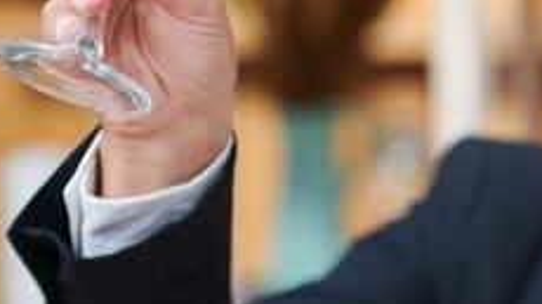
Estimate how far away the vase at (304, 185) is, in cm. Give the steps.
Edge pixels: (321, 102), (303, 283)
Physical span ~ 19.0 cm
Span in the image = sqrt((321 - 303)**2 + (283 - 102)**2) = 182 px
Focal length ~ 1850 px
Distance from the camera = focal length * physical span / span in the image = 1850 * 19.0 / 182 = 193.1 cm
